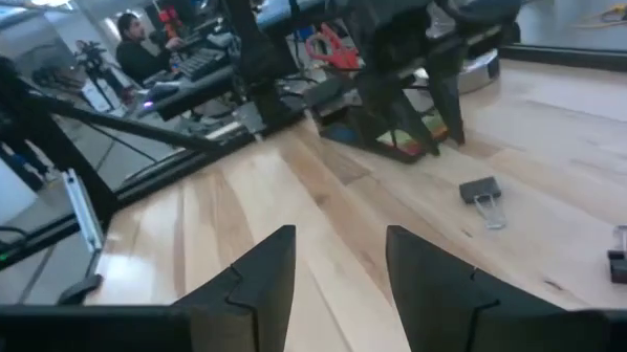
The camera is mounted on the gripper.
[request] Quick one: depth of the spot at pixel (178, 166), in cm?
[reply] 65.6
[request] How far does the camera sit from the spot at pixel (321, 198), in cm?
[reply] 43.1
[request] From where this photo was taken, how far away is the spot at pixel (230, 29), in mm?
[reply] 569
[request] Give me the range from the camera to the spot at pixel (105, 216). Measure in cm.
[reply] 62.0
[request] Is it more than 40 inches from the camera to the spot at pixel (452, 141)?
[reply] no
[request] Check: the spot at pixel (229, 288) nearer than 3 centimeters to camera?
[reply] no
